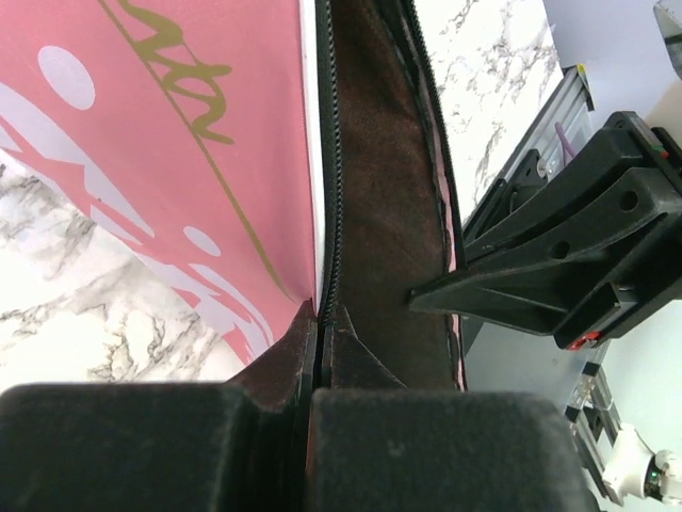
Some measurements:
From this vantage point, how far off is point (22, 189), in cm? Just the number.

25.4

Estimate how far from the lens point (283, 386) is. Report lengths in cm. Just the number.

7.7

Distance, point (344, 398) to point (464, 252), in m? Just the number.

0.189

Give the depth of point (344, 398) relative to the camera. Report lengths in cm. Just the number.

3.4

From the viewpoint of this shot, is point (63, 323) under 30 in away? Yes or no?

yes

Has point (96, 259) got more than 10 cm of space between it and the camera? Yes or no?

yes

